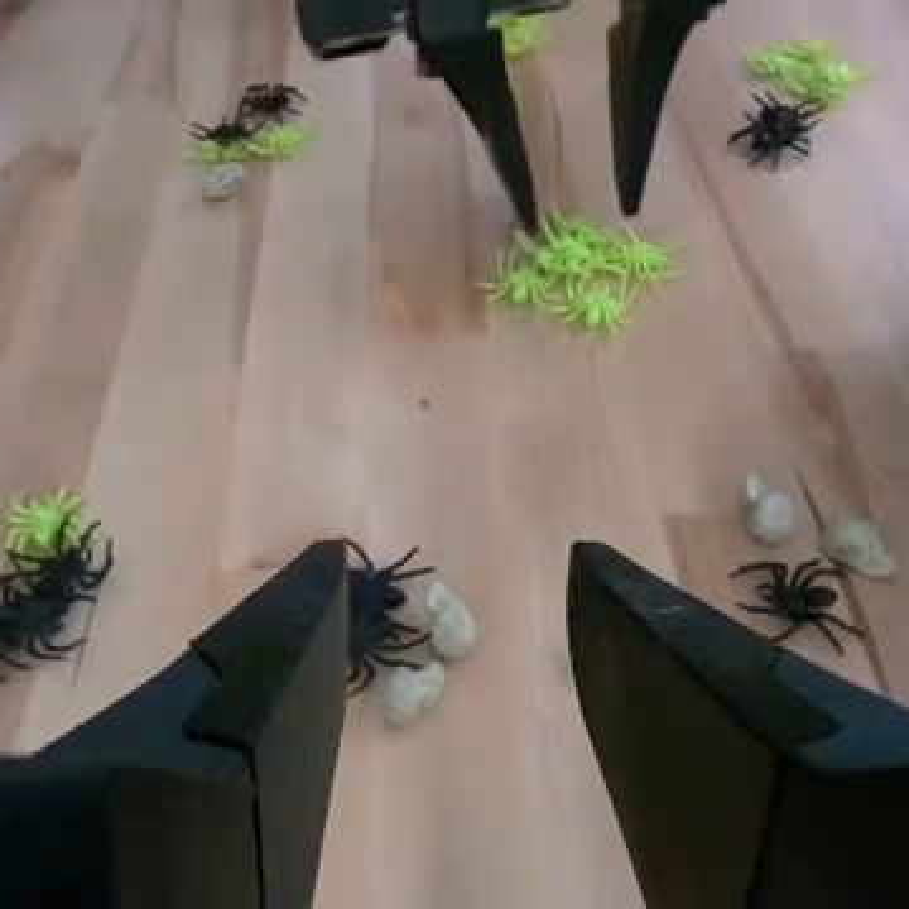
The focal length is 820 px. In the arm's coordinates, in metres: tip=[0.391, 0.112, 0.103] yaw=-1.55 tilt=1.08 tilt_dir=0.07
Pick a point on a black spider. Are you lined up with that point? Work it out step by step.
Black spider: pixel (784, 122)
Spot straight below the gripper: (485, 831)
Error right in the image ≈ 0.149 m
Error up in the image ≈ 0.288 m
Image right, in the arm's axes = (cos(yaw), sin(yaw)) = (cos(-1.55), sin(-1.55)) = (0.021, -1.000)
Image up, in the arm's axes = (-sin(yaw), cos(yaw)) = (1.000, 0.021)
Move = error right × image right + error up × image up = 0.149 × (0.021, -1.000) + 0.288 × (1.000, 0.021) = (0.291, -0.143) m
New position = tip + move = (0.391, 0.112) + (0.291, -0.143) = (0.682, -0.031) m
Distance to move = √(0.291² + (-0.143)²) = 0.324 m
Lined up (within 0.02 m)? 0.324 ≥ 0.02, so no
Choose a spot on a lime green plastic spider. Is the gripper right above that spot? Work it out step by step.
Lime green plastic spider: pixel (41, 518)
Spot straight below the gripper: (485, 831)
Error right in the image ≈ -0.129 m
Error up in the image ≈ 0.089 m
Image right, in the arm's axes = (cos(yaw), sin(yaw)) = (cos(-1.55), sin(-1.55)) = (0.021, -1.000)
Image up, in the arm's axes = (-sin(yaw), cos(yaw)) = (1.000, 0.021)
Move = error right × image right + error up × image up = -0.129 × (0.021, -1.000) + 0.089 × (1.000, 0.021) = (0.086, 0.131) m
New position = tip + move = (0.391, 0.112) + (0.086, 0.131) = (0.477, 0.243) m
Distance to move = √(0.086² + 0.131²) = 0.157 m
Lined up (within 0.02 m)? 0.157 ≥ 0.02, so no
